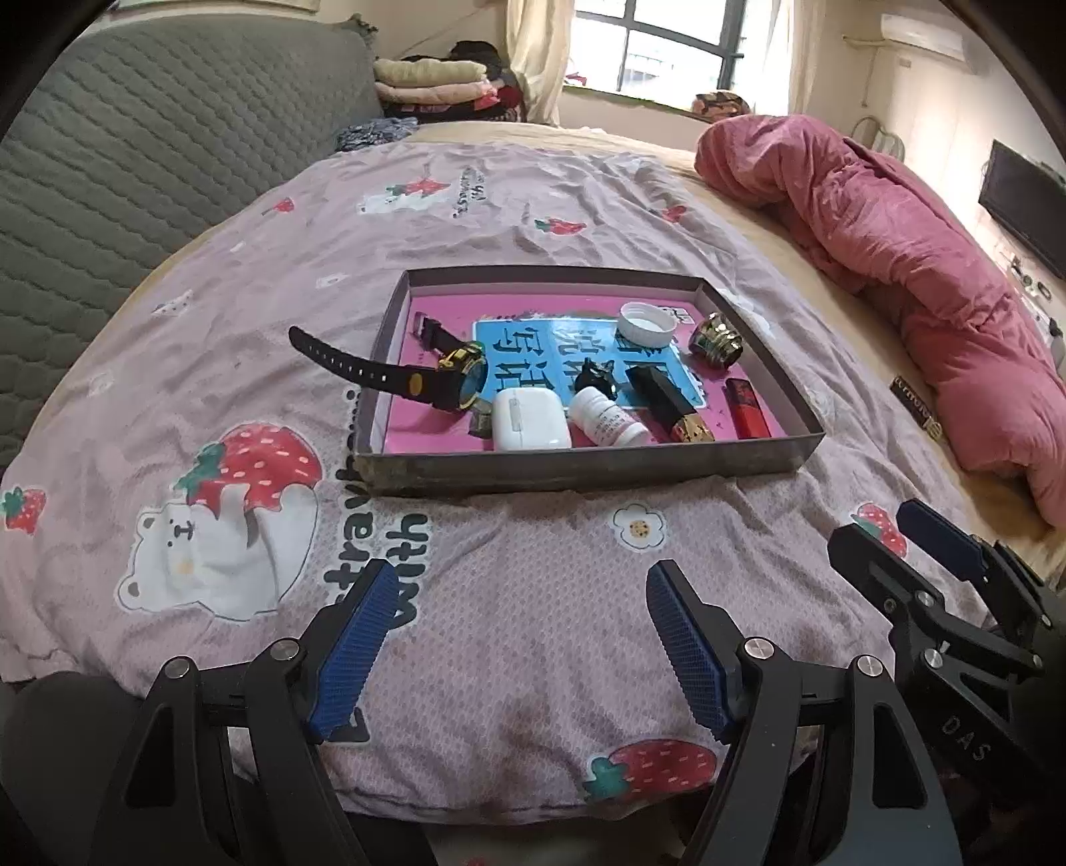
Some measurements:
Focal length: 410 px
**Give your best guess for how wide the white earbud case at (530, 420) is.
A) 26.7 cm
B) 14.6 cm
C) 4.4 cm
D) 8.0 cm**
C

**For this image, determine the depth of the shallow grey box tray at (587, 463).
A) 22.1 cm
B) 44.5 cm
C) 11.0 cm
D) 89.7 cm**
A

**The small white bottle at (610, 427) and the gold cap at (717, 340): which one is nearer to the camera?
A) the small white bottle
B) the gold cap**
A

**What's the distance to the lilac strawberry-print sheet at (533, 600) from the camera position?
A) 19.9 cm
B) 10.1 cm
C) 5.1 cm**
A

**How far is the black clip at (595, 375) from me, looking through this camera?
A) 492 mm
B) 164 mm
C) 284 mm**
C

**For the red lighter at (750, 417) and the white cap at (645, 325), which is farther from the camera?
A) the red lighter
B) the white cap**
B

